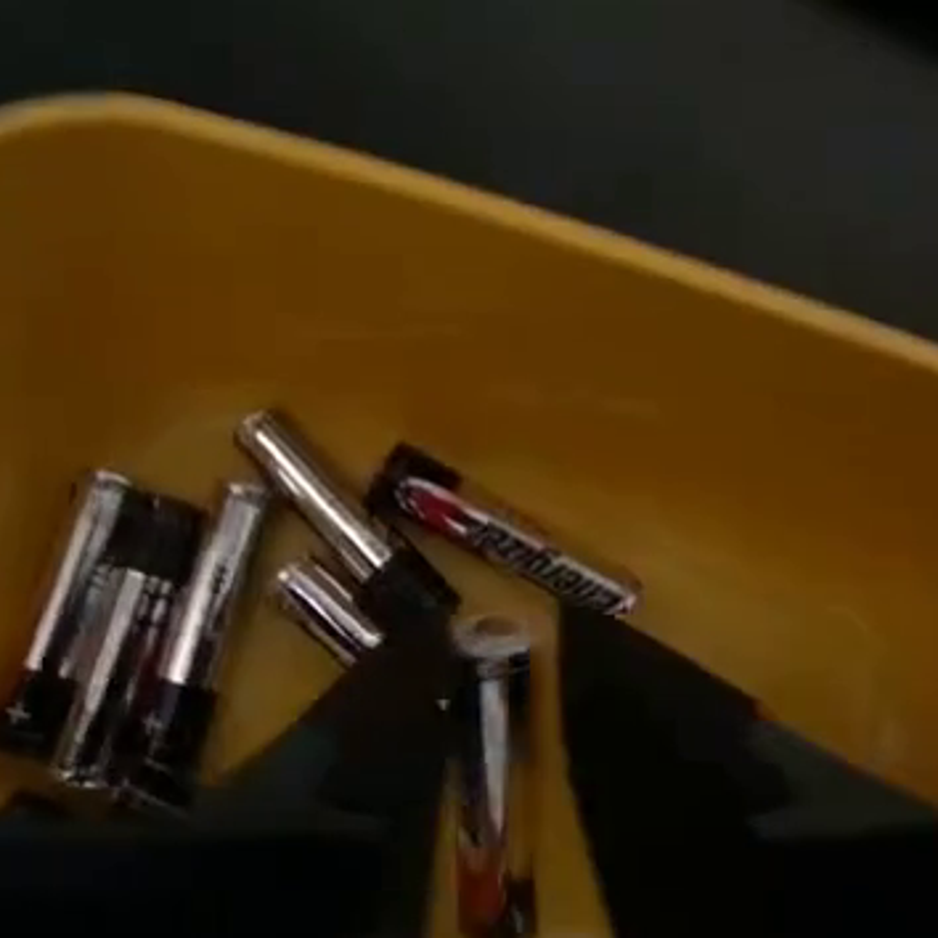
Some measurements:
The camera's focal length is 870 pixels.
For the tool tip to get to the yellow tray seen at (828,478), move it 1.8 inches to the right, 0.6 inches up and 0.5 inches forward.
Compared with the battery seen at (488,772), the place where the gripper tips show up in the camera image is higher.
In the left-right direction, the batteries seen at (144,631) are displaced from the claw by 2.0 inches to the left.
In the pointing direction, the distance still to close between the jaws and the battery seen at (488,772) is 0.4 inches.
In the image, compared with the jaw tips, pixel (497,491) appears higher.
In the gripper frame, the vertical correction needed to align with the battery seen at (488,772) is 1.2 inches down.
